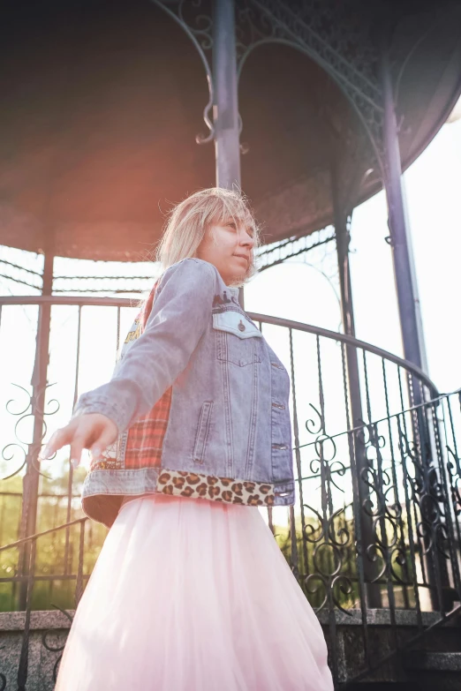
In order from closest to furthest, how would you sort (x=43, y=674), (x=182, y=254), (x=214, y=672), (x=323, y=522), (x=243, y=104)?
(x=214, y=672) → (x=182, y=254) → (x=43, y=674) → (x=323, y=522) → (x=243, y=104)

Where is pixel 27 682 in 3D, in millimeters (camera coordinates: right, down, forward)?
(-765, 1273, 2439)

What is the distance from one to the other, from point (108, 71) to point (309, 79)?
78.2 inches

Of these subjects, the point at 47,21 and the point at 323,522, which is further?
the point at 47,21

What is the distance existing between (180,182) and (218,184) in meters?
3.88

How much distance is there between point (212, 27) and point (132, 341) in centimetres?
362

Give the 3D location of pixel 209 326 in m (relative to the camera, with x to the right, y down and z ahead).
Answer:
(-0.05, -0.04, 1.45)

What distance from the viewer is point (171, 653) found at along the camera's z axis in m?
1.12

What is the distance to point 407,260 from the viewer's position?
5.24m

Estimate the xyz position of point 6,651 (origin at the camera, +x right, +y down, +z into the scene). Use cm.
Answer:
(-87, 118, 250)

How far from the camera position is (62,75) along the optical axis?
6.29m

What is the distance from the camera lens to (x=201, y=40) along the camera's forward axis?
448 centimetres

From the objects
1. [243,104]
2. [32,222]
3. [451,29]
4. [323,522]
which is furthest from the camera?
[32,222]

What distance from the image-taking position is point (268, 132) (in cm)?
691

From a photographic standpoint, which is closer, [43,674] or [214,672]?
[214,672]

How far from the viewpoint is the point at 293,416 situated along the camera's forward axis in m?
3.13

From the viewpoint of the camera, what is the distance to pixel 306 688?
1198mm

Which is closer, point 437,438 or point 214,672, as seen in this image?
point 214,672

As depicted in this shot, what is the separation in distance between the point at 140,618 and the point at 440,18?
19.0ft

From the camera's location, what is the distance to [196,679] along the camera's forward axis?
3.65 feet

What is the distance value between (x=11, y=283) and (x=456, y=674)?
6242mm

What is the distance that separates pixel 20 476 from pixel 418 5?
5468 millimetres

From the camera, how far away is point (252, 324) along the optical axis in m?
1.57
